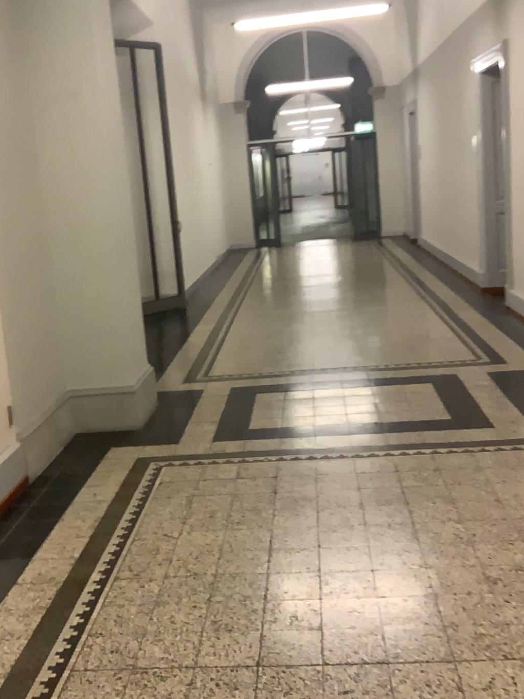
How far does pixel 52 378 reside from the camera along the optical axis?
4.95 metres

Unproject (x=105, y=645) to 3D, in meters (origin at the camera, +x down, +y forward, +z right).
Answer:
(0.98, 2.80, -0.52)

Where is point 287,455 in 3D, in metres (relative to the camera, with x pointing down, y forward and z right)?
(0.57, 4.50, 0.13)

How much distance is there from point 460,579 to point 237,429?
2.10 m

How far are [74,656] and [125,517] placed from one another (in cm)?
109

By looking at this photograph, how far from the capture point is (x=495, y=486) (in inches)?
153

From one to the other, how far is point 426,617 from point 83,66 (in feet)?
11.9

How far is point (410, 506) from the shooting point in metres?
3.76

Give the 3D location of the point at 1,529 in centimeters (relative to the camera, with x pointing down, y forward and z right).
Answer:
(81, 377, -118)

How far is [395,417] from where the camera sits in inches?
195

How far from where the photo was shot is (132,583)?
3203mm

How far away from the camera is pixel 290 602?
3.00m

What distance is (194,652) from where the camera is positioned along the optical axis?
8.95 feet

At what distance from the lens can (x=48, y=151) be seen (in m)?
4.74

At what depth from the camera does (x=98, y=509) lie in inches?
154
